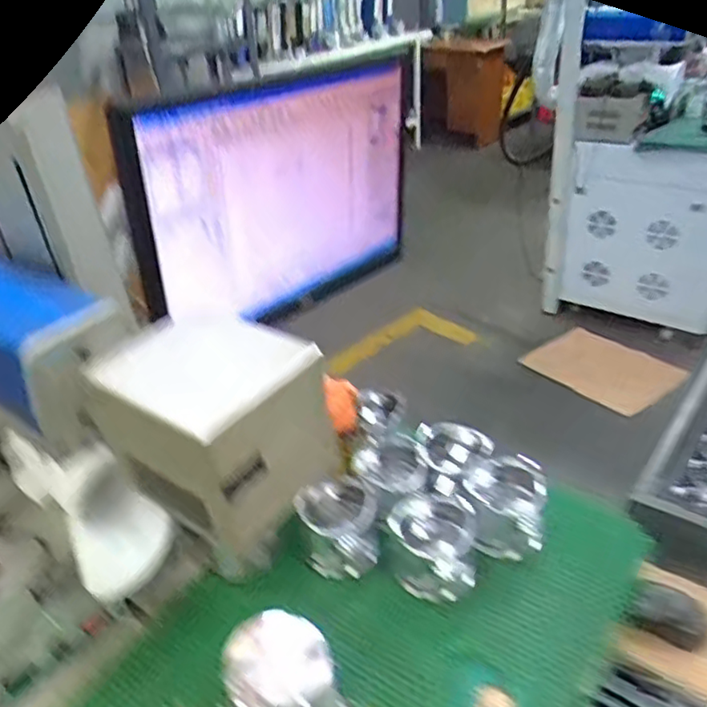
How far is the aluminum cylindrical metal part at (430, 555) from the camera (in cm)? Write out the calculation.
Edges: (432, 494), (432, 603)
Actual span ≈ 12.8 cm
Apparent span = 603 − 494 = 109 px
Focal length ≈ 640 px
Depth = focal length × actual span / apparent span = 640 × 12.8 / 109 = 75.2 cm
